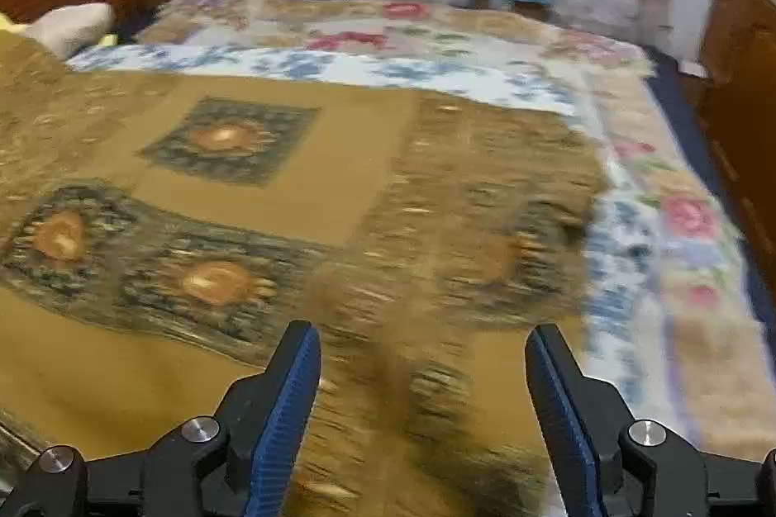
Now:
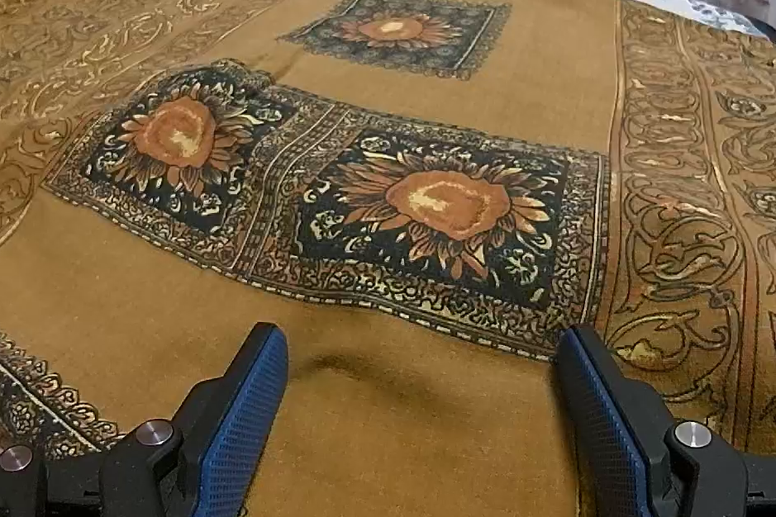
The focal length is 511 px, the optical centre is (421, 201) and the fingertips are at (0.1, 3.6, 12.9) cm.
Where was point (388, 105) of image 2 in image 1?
[198, 212]
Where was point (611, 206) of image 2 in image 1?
[315, 290]
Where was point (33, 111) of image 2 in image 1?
out of view
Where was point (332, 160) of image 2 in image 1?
[152, 254]
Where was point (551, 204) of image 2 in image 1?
[280, 284]
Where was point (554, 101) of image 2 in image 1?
[322, 201]
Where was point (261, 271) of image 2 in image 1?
[104, 321]
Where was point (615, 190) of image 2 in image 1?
[324, 278]
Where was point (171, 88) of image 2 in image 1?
[58, 202]
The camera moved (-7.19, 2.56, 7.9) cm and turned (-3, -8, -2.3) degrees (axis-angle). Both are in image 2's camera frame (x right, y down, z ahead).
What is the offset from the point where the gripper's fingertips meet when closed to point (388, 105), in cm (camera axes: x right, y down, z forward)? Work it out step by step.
Match in image 1: (198, 212)
Lens distortion: too large to triangulate
Estimated depth ≈ 19.8 cm
Right of the camera = (x − centre x) × depth ÷ focal length = (388 − 421) × 19.8 ÷ 511 = -1.3 cm
Down from the camera = (y − centre y) × depth ÷ focal length = (105 − 201) × 19.8 ÷ 511 = -3.7 cm
From the fingertips = (right, down, depth) − fingertips = (-1.3, -3.7, 19.8) − (0.1, 3.6, 12.9) = (-1.4, -7.3, 6.9) cm
Between the fingers? no
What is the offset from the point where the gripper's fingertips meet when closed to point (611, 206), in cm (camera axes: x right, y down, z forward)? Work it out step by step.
Match in image 1: (315, 290)
Lens distortion: small
With the camera's turn undone = (315, 290) rotated by (3, 8, 2.3) degrees = (385, 258)
Shift in x = 385 − 611 = -226 px
Pixels from centre = 385 − 421 = -36 px
Depth = (focal length × move right − pixels from centre × move ahead) ÷ shift = (511 × (-7.19) − (-36) × 7.9) ÷ (-226) = (-3674.09 − (-284.4)) ÷ (-226) = -3389.69 ÷ (-226) = 15.0 cm
Right of the camera ≈ 5.9 cm
Down from the camera ≈ 0.2 cm
From the fingertips = (right, down, depth) − fingertips = (5.9, 0.2, 15.0) − (0.1, 3.6, 12.9) = (5.8, -3.4, 2.1) cm
Between the fingers? no
